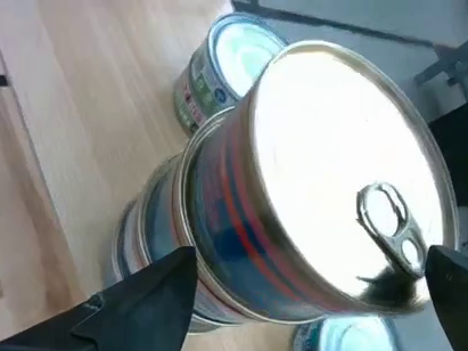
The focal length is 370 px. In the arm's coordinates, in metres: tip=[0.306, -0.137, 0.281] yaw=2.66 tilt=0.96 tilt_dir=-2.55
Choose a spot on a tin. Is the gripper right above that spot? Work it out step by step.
Tin: pixel (318, 174)
Where the gripper would land: (320, 267)
Gap right in the image: about -0.010 m
Gap up in the image: about 0.022 m
Image right, in the arm's axes = (cos(yaw), sin(yaw)) = (cos(2.66), sin(2.66)) = (-0.886, 0.463)
Image up, in the arm's axes = (-sin(yaw), cos(yaw)) = (-0.463, -0.886)
Move = gap right * image right + gap up * image up = -0.010 * (-0.886, 0.463) + 0.022 * (-0.463, -0.886) = (-0.001, -0.024) m
Target = tip + move = (0.306, -0.137) + (-0.001, -0.024) = (0.305, -0.161) m
Distance to move = sqrt((-0.001)^2 + (-0.024)^2) = 0.024 m
Lined up (within 0.02 m)? 0.024 >= 0.02, so no
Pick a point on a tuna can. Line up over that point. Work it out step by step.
Tuna can: pixel (232, 56)
Where the gripper would land: (320, 267)
Gap right in the image: about 0.002 m
Gap up in the image: about 0.161 m
Image right, in the arm's axes = (cos(yaw), sin(yaw)) = (cos(2.66), sin(2.66)) = (-0.886, 0.463)
Image up, in the arm's axes = (-sin(yaw), cos(yaw)) = (-0.463, -0.886)
Move = gap right * image right + gap up * image up = 0.002 * (-0.886, 0.463) + 0.161 * (-0.463, -0.886) = (-0.076, -0.142) m
Target = tip + move = (0.306, -0.137) + (-0.076, -0.142) = (0.230, -0.279) m
Distance to move = sqrt((-0.076)^2 + (-0.142)^2) = 0.161 m
Already lined up (within 0.02 m)? 0.161 >= 0.02, so no
